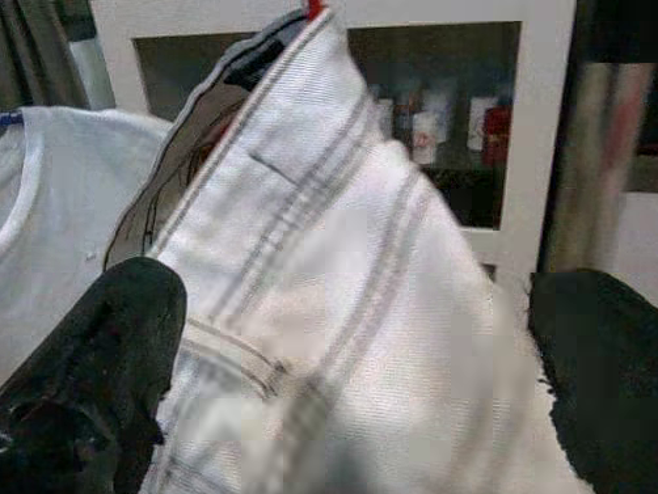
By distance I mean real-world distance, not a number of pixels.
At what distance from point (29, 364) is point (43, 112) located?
29.8cm

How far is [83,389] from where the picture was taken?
0.209ft

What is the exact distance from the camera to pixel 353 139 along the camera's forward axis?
0.151m

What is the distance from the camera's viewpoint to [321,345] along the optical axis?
0.143 m

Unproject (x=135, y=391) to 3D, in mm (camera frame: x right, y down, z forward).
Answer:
(-28, 21, 75)

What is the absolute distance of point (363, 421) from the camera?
13.4cm

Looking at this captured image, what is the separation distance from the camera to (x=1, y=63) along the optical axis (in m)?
1.163

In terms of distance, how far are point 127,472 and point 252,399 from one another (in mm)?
76

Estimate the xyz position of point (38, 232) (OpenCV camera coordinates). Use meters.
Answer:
(-0.181, -0.009, 0.324)

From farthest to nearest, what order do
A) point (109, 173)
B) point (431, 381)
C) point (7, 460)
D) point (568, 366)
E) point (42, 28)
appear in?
point (42, 28) → point (109, 173) → point (431, 381) → point (568, 366) → point (7, 460)

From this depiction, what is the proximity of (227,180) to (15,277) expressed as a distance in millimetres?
239

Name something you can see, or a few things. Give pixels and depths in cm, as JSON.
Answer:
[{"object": "white striped shirt", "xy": [325, 278], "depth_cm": 14.8}]

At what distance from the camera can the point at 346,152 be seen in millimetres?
151

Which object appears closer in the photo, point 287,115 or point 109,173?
point 287,115

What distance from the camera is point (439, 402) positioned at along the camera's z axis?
135 millimetres

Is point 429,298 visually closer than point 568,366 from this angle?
No

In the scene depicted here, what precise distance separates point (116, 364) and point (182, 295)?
31mm

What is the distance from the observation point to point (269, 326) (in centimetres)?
14.9
